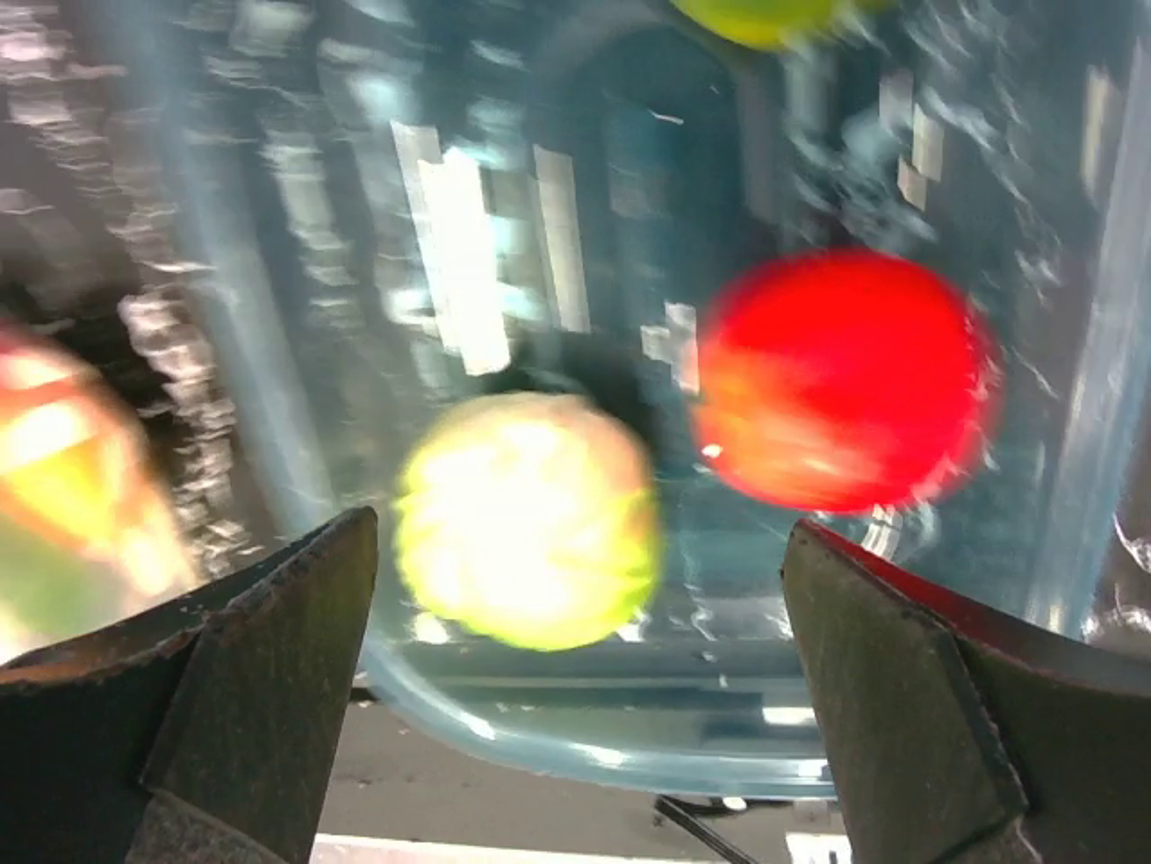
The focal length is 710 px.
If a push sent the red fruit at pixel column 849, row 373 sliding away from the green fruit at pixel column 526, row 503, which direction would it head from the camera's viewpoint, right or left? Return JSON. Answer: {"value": "right"}
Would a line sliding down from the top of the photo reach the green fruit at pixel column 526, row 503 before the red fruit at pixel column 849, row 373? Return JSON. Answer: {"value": "no"}
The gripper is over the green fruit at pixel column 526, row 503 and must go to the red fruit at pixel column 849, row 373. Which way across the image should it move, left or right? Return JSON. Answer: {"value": "right"}
